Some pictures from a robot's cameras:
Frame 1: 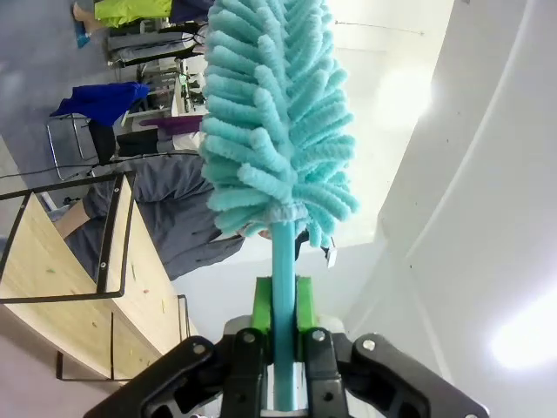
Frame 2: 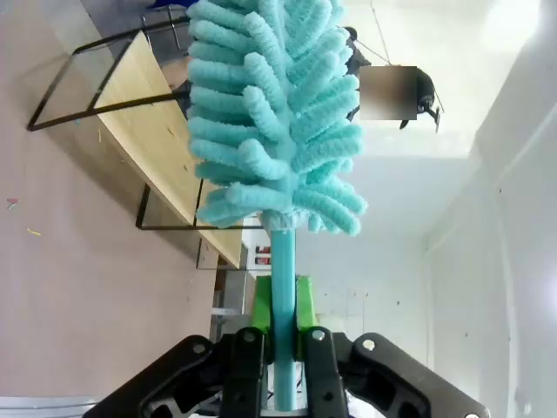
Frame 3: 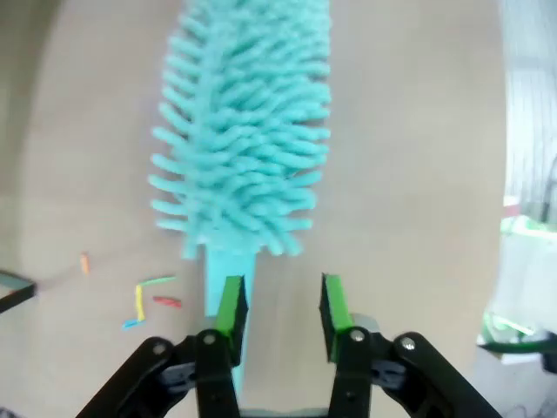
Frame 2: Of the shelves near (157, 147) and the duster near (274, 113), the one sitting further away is the shelves.
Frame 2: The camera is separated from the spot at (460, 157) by 231.7 cm.
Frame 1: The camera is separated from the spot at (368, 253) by 261.0 cm.
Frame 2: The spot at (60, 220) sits 48.2 cm from the camera.
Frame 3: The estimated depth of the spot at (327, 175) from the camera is 23.3 cm.
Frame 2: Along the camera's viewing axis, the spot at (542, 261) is 138.7 cm out.
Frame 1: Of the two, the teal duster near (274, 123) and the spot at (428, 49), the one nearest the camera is the teal duster near (274, 123).
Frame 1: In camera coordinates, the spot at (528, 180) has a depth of 120.4 cm.
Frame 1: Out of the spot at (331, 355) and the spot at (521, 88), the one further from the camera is the spot at (521, 88).
